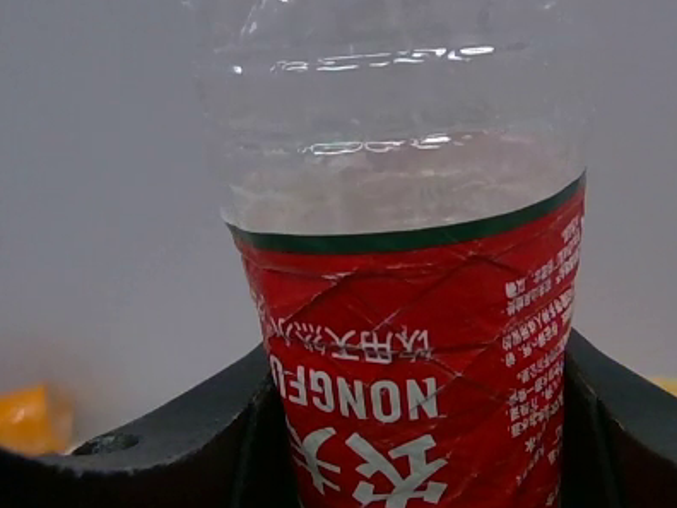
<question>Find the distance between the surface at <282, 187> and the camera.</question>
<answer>8.4 cm or so.</answer>
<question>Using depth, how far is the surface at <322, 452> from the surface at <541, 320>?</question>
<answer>Around 3.4 cm, point to point.</answer>
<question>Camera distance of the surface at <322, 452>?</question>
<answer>About 9.3 cm.</answer>
